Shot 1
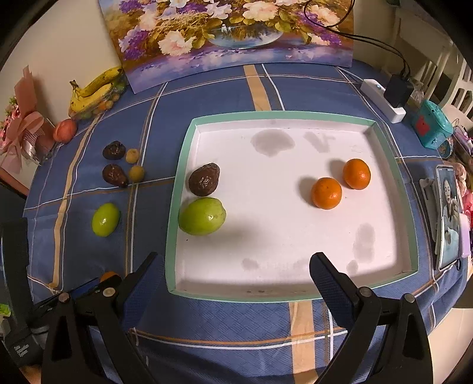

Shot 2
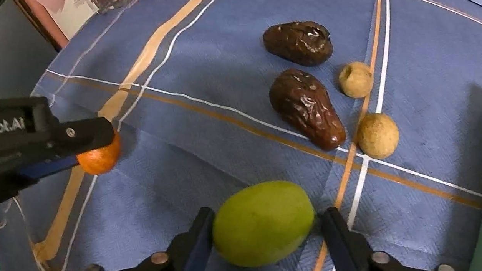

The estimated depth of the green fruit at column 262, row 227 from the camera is 3.7in.
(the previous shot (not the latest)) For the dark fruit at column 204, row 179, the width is 1.5in.
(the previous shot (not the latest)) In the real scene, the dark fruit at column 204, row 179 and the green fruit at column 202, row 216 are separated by 1.7in, point to point.
